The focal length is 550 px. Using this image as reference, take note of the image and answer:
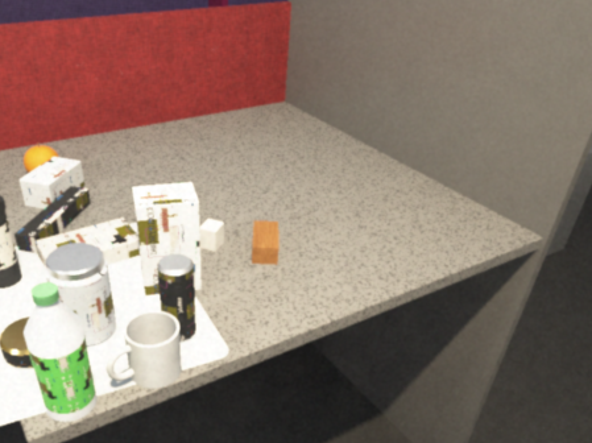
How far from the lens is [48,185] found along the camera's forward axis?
1116 mm

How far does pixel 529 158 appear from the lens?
1187mm

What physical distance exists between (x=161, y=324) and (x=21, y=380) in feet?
0.692

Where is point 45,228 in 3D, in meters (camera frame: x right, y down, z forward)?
(-0.477, 0.013, 1.018)

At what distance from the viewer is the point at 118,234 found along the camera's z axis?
1021 millimetres

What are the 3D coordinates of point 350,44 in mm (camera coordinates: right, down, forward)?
(138, -465, 1547)

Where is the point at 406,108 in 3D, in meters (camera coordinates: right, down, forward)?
(0.268, -0.273, 1.430)

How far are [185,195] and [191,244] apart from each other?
0.266 feet

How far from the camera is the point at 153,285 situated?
2.994ft

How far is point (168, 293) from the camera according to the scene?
77.7 centimetres

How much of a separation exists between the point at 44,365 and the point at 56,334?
4.9cm

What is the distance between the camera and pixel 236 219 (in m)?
1.170

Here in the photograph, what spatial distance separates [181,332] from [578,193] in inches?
90.78

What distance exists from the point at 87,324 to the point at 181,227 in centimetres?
21.1

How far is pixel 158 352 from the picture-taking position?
71.1 cm

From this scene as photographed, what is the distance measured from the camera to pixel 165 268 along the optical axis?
2.512ft

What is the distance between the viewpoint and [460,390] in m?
1.481
